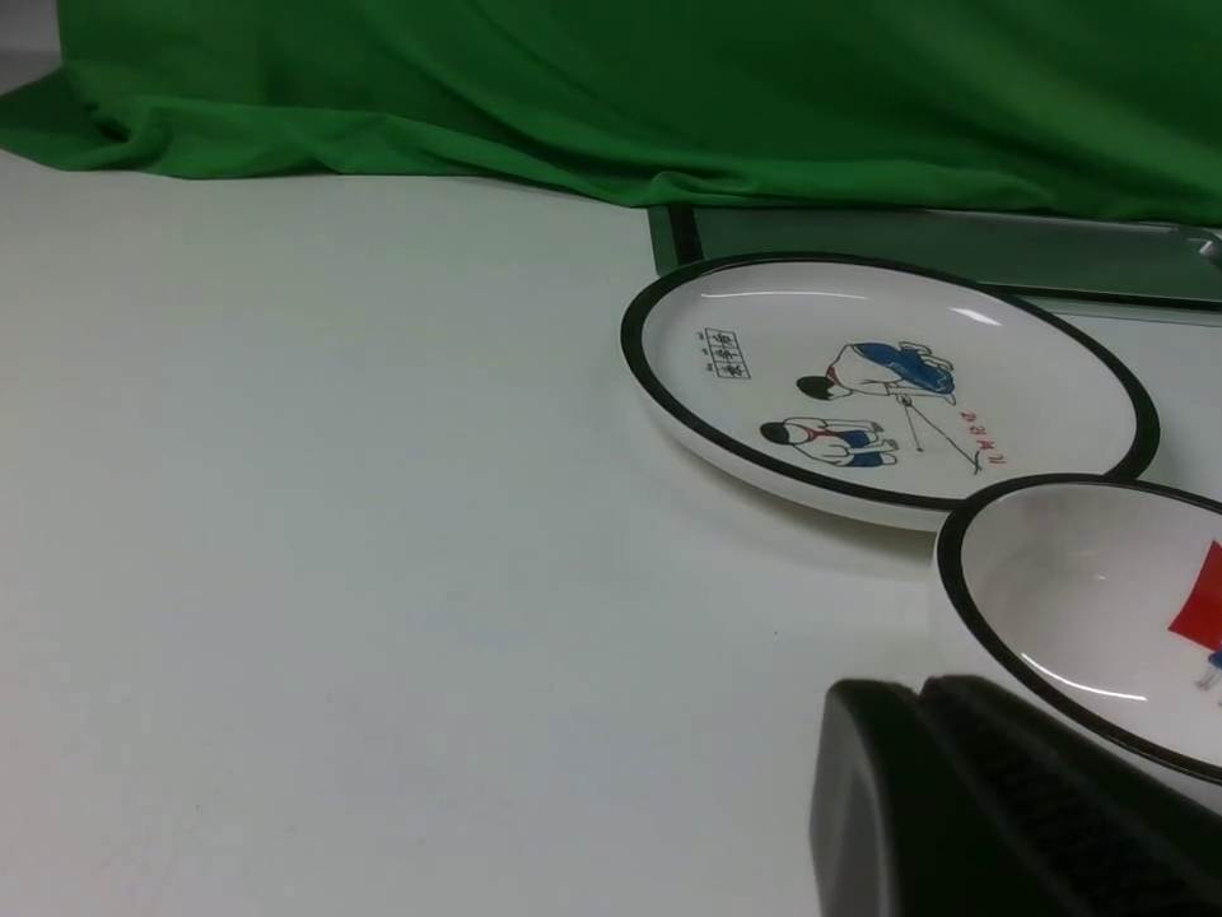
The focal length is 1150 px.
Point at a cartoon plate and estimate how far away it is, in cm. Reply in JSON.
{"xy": [866, 383], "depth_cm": 45.9}
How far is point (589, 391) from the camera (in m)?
0.456
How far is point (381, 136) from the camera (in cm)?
63.0
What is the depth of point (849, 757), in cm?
10.5
